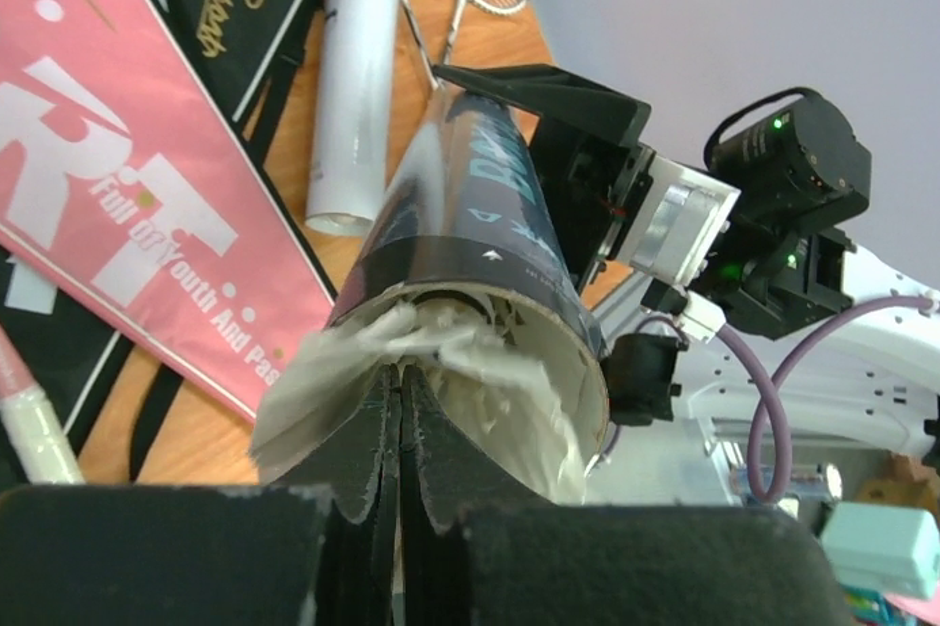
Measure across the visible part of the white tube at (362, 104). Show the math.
Actual size: about 6.0 cm
Edges: (318, 100), (388, 107)
Size in the image = sqrt((388 - 318)^2 + (107 - 100)^2) = 70 px
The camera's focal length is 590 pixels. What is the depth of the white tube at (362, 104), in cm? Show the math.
Depth = focal length * actual size / size in the image = 590 * 6.0 / 70 = 50.6 cm
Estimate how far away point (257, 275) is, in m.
0.458
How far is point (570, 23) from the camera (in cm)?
81.3
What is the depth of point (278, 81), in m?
0.510
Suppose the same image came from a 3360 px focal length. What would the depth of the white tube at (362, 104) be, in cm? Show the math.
Depth = focal length * actual size / size in the image = 3360 * 6.0 / 70 = 288.0 cm
